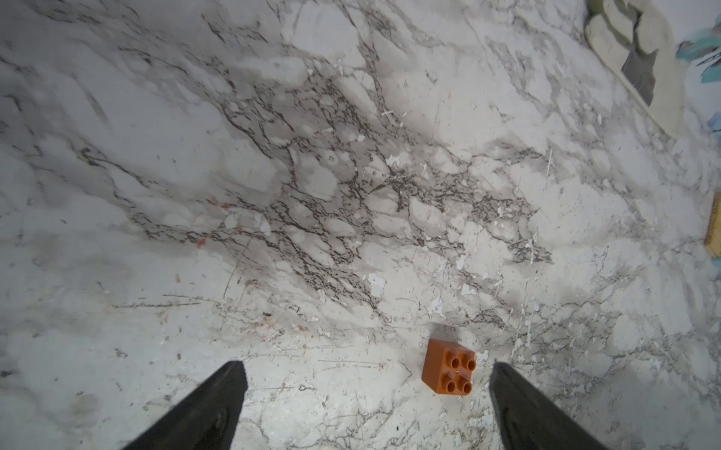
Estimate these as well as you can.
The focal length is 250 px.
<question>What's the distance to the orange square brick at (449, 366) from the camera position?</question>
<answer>Looks like 18.4 cm.</answer>
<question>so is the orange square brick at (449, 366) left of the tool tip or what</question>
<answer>No.</answer>
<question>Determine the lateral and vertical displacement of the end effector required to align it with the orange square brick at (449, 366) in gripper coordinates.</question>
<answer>The gripper should go 6.2 cm to the right and 7.9 cm down.</answer>
